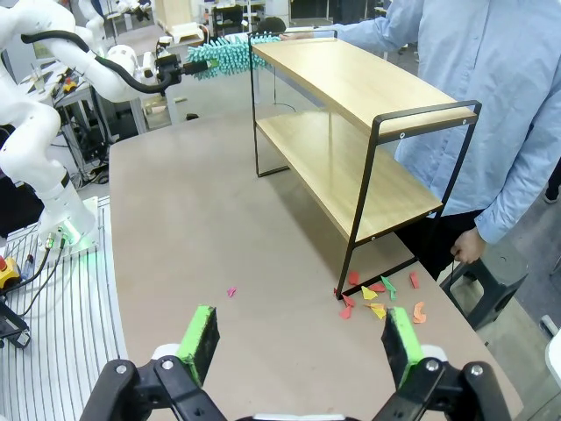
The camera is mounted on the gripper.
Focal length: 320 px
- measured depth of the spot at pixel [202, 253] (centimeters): 66.6
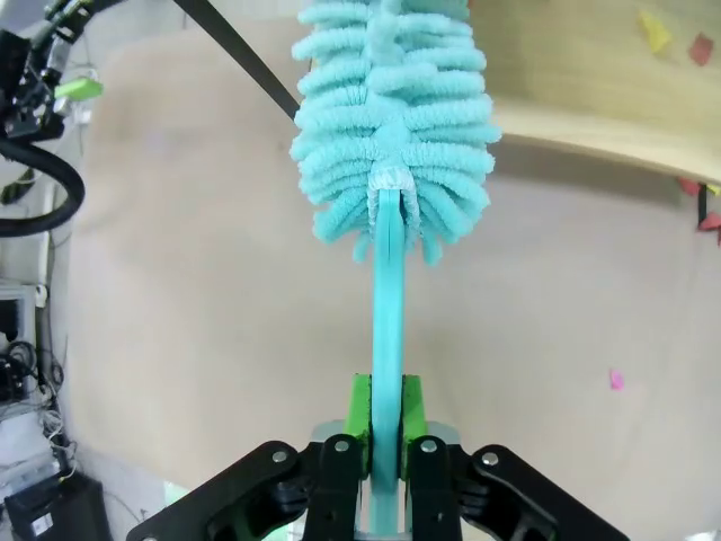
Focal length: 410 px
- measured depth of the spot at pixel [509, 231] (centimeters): 36.1
